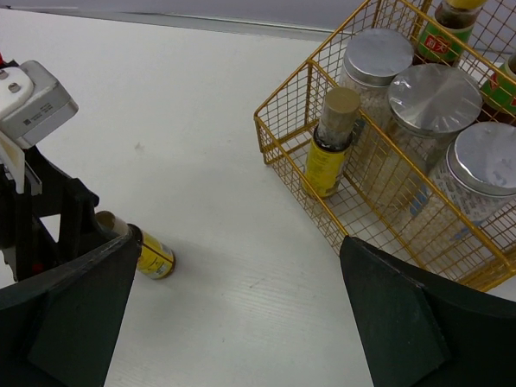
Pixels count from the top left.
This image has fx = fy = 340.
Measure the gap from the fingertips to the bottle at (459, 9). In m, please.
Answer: 0.268 metres
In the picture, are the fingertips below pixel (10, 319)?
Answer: No
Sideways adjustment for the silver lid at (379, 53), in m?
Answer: Right 0.121 metres
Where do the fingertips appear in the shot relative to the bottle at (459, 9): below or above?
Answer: Below
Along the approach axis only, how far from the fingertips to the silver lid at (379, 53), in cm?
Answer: 20.1 centimetres
